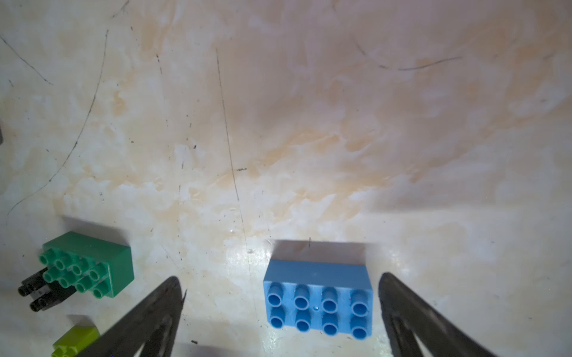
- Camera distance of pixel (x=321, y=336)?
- 15.1 cm from the camera.
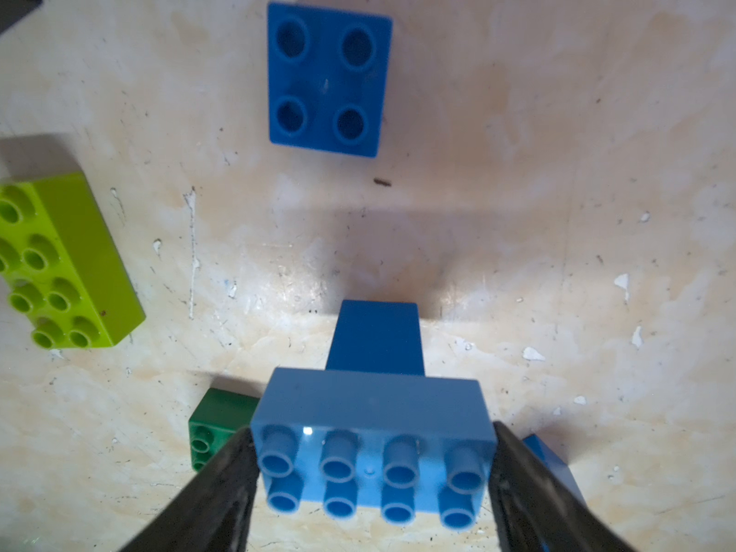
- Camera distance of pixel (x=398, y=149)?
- 10.5 cm from the camera.
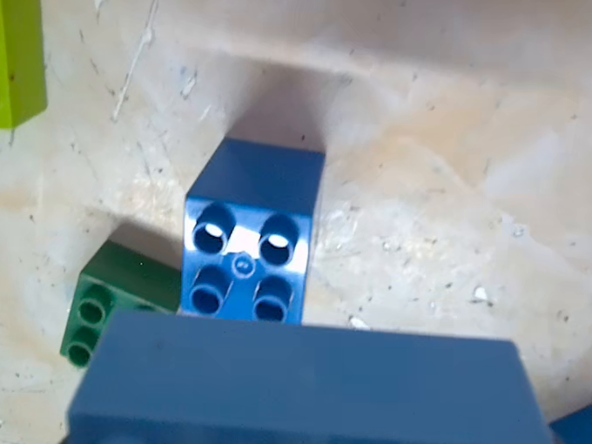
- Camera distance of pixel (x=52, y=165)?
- 18.9 cm from the camera.
